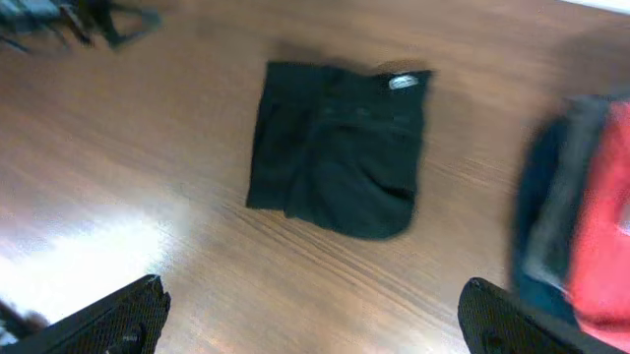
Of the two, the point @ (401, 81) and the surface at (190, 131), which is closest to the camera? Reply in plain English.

The point @ (401, 81) is nearer.

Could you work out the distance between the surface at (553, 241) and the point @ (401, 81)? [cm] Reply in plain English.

Roughly 23.2 cm in a straight line.

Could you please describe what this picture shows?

A dark piece of folded fabric lies on a brown wood-look surface, with a stack of navy, greyish and red fabric items at the right and dark gripper fingers at the bottom.

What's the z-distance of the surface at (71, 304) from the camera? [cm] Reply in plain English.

51.5 cm, roughly.

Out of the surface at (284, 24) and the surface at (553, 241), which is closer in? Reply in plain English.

It looks like the surface at (553, 241) is nearer.

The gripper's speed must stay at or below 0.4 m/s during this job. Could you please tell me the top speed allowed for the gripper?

The top speed allowed is 0.4 m/s.

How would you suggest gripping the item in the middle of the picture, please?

Gently, keeping its folds together.

